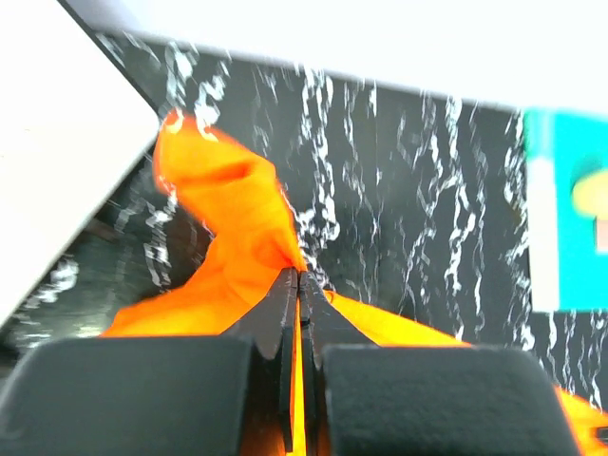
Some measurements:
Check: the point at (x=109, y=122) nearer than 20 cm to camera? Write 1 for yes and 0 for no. 0
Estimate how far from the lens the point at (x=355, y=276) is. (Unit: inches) 18.1 in.
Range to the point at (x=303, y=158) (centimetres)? 45.3 cm.
